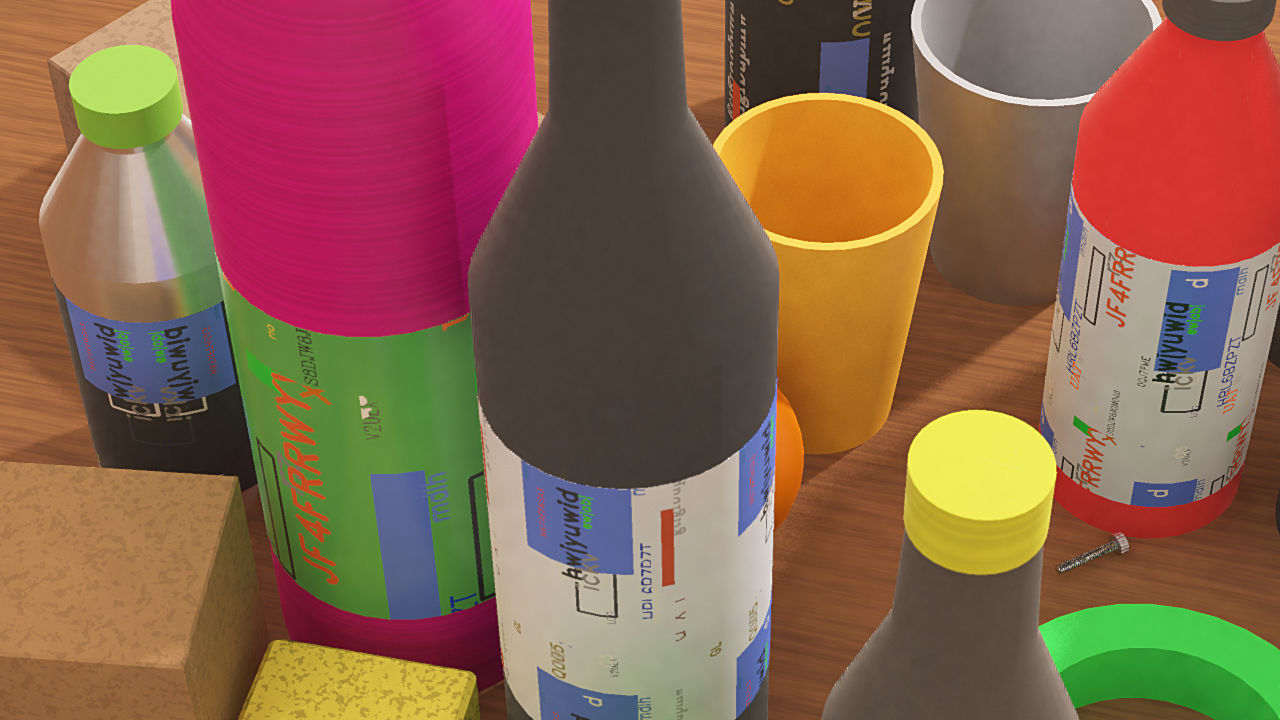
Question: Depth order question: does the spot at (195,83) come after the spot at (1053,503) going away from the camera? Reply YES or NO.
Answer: NO

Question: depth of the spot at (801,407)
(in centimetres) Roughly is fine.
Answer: 83

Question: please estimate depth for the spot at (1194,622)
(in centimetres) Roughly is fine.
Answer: 76

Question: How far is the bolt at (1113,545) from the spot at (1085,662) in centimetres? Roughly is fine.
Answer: 6

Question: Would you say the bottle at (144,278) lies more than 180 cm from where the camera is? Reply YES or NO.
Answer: NO

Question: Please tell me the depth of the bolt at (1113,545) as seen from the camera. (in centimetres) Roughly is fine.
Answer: 81

